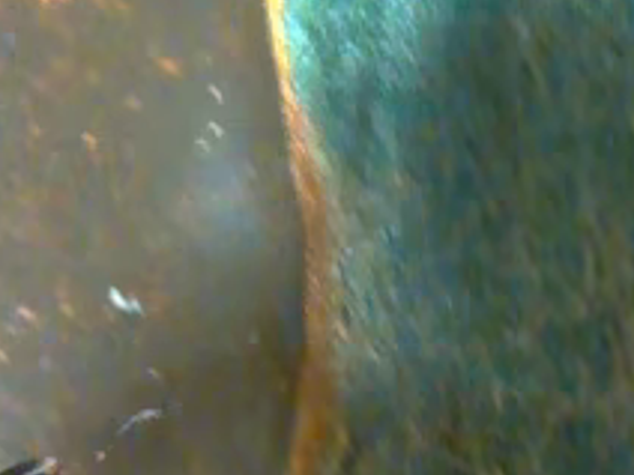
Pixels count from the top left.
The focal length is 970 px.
Input: What depth would a depth sensor at the camera report for the green-and-yellow sponge near (533, 138)? Report lengths in cm.
Output: Approximately 7.6 cm.
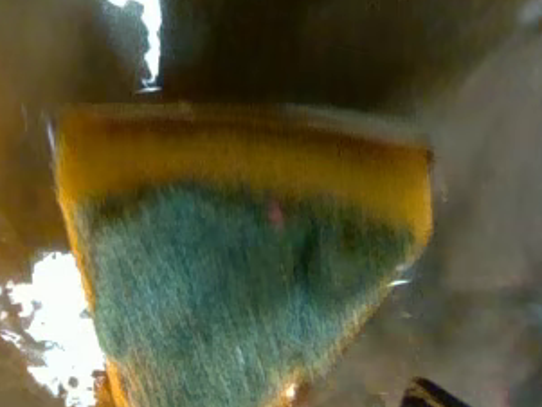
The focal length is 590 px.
Input: What depth would a depth sensor at the camera report for the spot at pixel (47, 101)? Report lengths in cm.
Output: Approximately 8.9 cm.
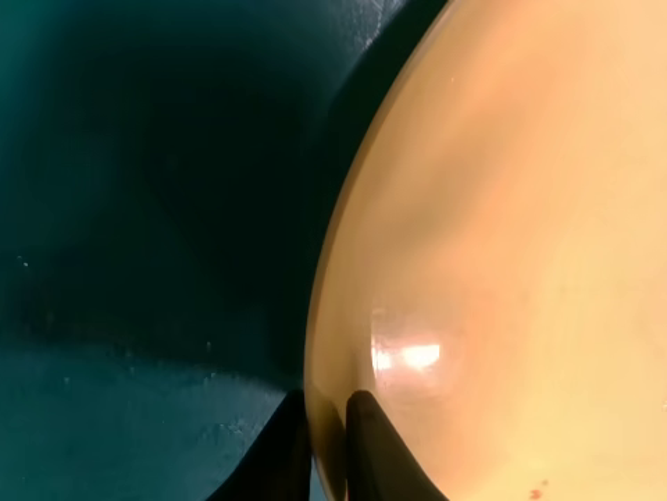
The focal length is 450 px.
Input: What depth would a depth sensor at the camera report for the yellow plate near (550, 251)? Report lengths in cm.
Output: Approximately 9.7 cm.
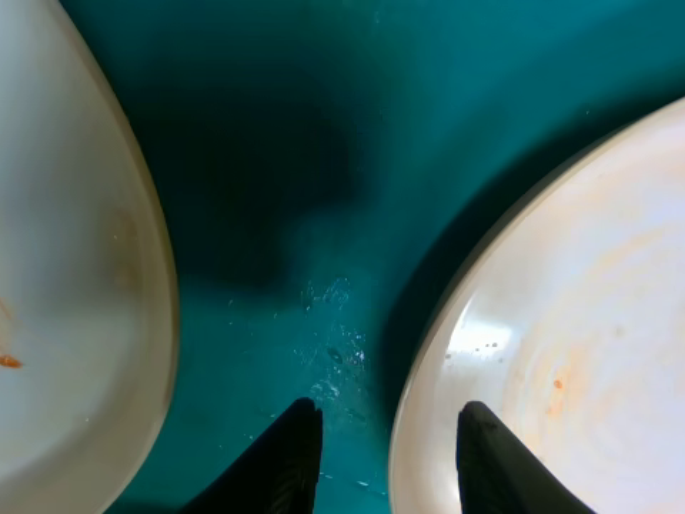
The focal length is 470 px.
Input: What depth would a depth sensor at the camera report for the smeared plate near (645, 314)? Report lengths in cm.
Output: Approximately 12.0 cm.
